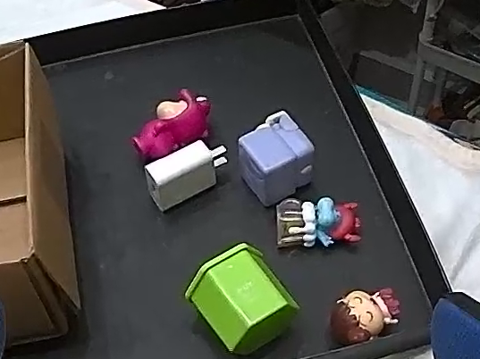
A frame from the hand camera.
Tracing a straight line with your finger from the white charger at x=179, y=177 toward the lilac cube toy at x=278, y=156, do you move left or right? right
Were this image turned on its side clockwise, would the pink toy at x=179, y=124 be shown below or above the lilac cube toy at x=278, y=156? above
With a dark bar growing down from the image's top, would the green cube at x=239, y=297 stay uncovered longer than the pink toy at x=179, y=124? yes
